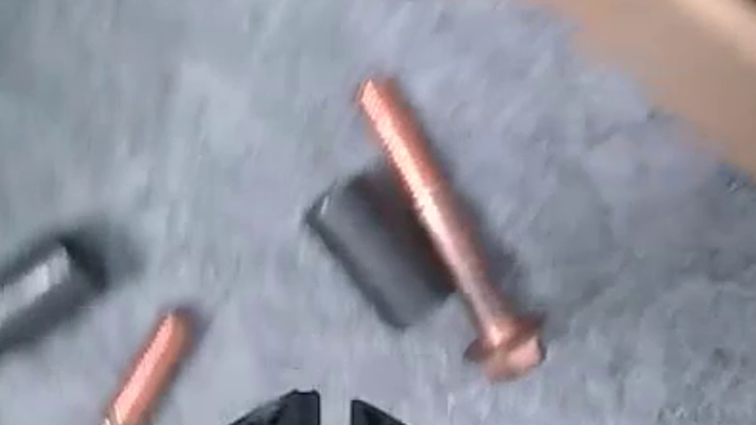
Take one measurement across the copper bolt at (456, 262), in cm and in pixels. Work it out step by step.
True size ≈ 7.2 cm
Opposite edges: (356, 96), (522, 371)
Size in the image = √((522 − 356)² + (371 − 96)²) = 321 px
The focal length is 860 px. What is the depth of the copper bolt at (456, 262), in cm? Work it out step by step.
Depth = focal length × true size / size in the image = 860 × 7.2 / 321 = 19.3 cm
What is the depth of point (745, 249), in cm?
21.0
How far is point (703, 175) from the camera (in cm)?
20.6
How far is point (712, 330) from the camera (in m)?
0.21
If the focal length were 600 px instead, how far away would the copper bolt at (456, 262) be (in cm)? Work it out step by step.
Depth = focal length × true size / size in the image = 600 × 7.2 / 321 = 13.5 cm
